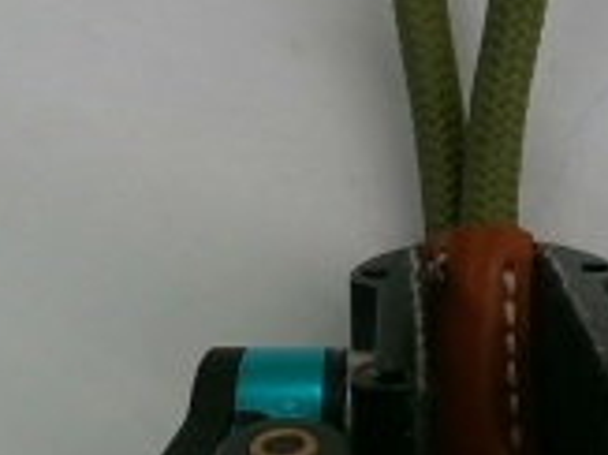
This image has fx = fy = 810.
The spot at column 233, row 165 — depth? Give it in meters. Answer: 0.126 m
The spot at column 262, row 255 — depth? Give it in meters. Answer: 0.122 m
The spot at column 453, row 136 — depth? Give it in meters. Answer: 0.096 m
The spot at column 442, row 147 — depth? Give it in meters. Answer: 0.095 m
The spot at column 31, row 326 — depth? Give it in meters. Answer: 0.125 m
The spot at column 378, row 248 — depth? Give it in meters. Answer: 0.119 m
